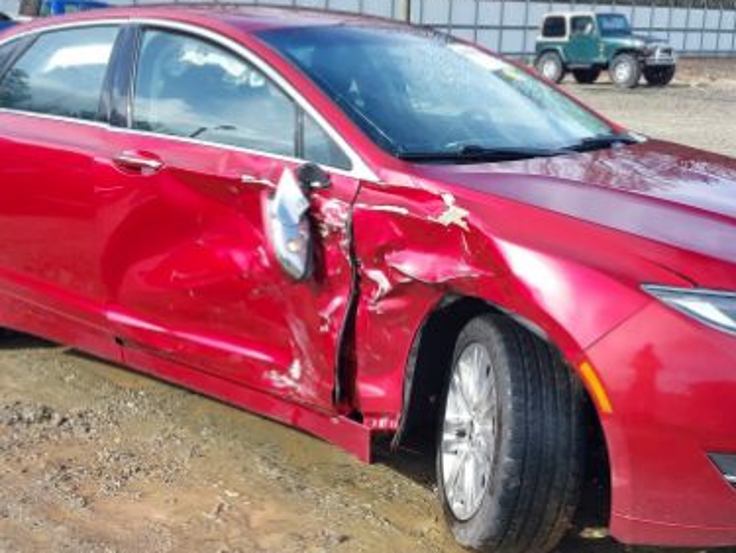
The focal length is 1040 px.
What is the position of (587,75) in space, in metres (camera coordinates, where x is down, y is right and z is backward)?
(-6.13, 6.71, -31.73)

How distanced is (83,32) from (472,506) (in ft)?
8.29

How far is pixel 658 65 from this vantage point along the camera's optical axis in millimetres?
30205

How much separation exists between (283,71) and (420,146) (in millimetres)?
543

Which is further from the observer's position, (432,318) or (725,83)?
(725,83)

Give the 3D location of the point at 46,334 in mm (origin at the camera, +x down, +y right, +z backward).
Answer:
(243, -1335, -4388)

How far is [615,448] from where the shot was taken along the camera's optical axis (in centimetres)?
267

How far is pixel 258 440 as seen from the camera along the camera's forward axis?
13.0 feet

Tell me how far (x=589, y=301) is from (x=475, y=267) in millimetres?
370

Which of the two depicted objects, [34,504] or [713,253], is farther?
[34,504]

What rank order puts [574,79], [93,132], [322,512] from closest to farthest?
[322,512] → [93,132] → [574,79]

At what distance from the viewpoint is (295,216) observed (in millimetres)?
3260

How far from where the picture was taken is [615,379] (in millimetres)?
2621

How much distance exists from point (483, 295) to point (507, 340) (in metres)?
0.15

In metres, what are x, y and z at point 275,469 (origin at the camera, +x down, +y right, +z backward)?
(0.69, -0.33, -3.69)

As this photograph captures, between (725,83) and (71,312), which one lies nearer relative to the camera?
(71,312)

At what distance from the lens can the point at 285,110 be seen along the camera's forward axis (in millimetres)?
3469

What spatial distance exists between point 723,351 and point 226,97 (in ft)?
6.41

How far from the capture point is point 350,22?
161 inches

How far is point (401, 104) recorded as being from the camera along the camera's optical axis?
3.56 meters

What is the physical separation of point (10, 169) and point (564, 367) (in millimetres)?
2555

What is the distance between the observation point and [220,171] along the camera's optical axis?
352 centimetres

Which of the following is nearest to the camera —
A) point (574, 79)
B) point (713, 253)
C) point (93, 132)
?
point (713, 253)
